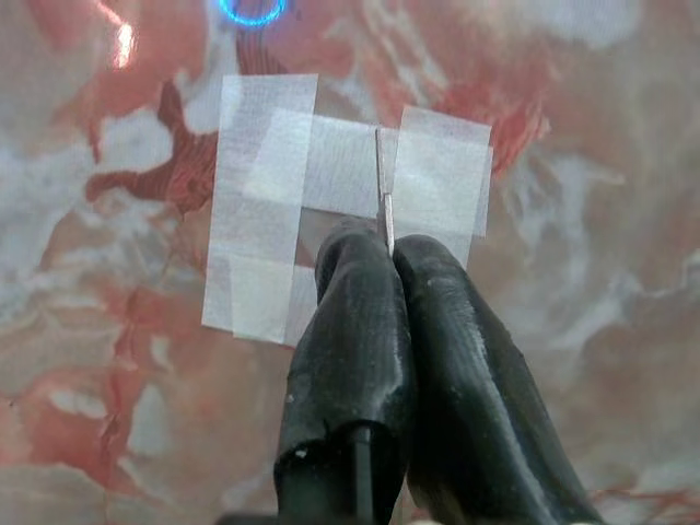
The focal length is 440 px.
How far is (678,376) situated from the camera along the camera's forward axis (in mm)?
189

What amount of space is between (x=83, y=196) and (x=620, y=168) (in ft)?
0.686

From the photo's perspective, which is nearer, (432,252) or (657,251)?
(432,252)

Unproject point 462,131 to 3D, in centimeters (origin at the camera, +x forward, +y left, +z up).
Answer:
(16.7, -4.4, 4.7)

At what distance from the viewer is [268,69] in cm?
16.1

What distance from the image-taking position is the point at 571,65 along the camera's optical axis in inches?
6.45

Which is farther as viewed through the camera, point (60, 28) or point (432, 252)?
point (60, 28)

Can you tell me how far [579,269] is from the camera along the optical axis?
17.8 centimetres

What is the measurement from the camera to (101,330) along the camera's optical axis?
17.8cm

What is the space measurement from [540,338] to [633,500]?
94 mm

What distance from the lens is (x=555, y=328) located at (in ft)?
0.598

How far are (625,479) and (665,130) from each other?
15.3 cm

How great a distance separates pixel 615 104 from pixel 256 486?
216mm

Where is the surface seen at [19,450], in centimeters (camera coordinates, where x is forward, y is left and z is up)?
(18.8, 13.9, -8.3)

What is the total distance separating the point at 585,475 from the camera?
196mm

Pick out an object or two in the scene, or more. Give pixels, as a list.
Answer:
- thin metal key (382, 182)

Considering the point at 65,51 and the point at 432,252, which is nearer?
the point at 432,252

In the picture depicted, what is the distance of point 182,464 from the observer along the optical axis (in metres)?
0.190
